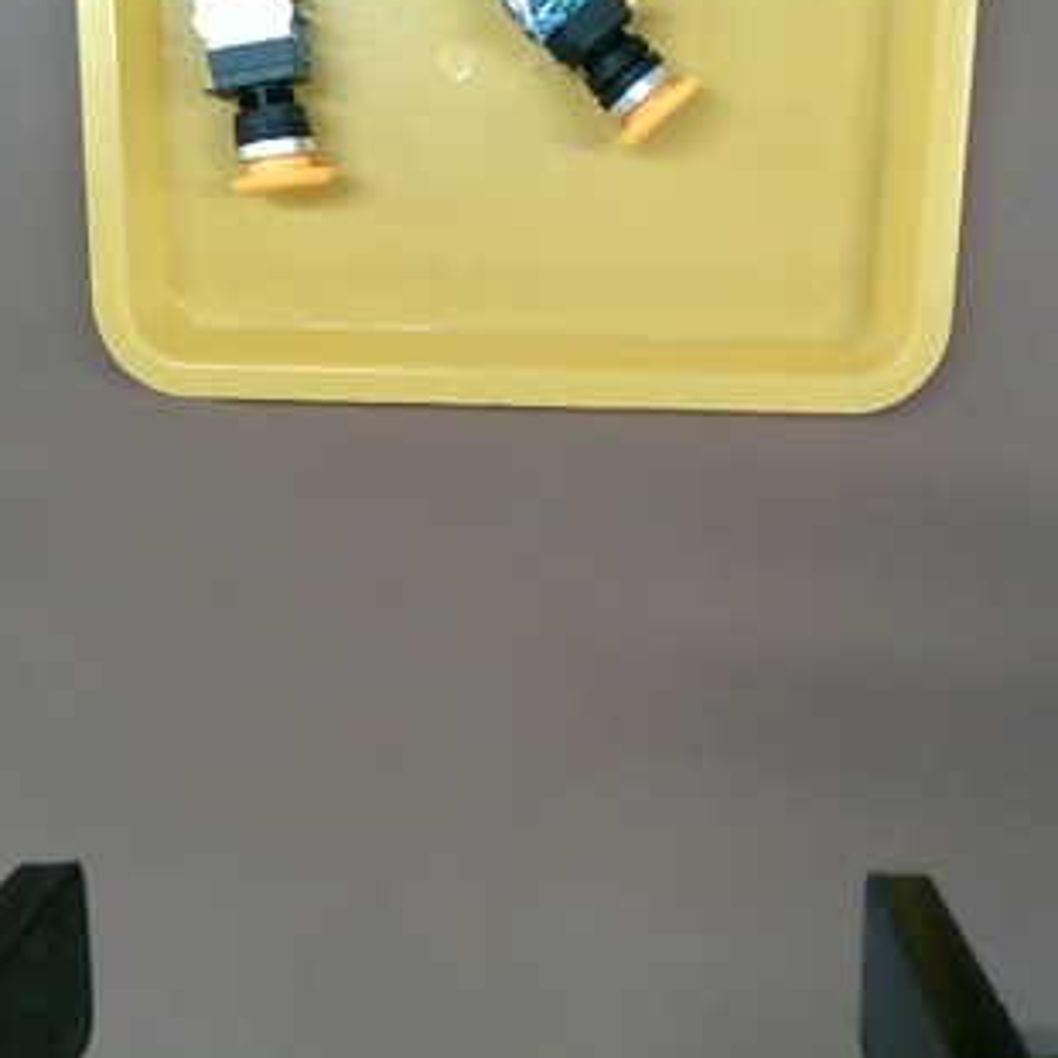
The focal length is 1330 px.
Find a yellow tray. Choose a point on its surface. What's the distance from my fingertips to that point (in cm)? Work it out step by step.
Where the fingertips would meet: at (488, 902), depth ≈ 16.4 cm
Yellow tray: at (534, 377), depth ≈ 53.0 cm
Forward = object depth - fingertip depth = 53.0 - 16.4 = 36.6 cm
Right of the fingertips ≈ -0.6 cm
Down from the fingertips ≈ -7.8 cm
Distance = √(forward² + right² + down²) = √(36.6² + (-0.6)² + (-7.8)²) = 37.4 cm
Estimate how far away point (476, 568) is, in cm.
56.5
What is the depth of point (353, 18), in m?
0.52
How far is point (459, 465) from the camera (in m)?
0.56
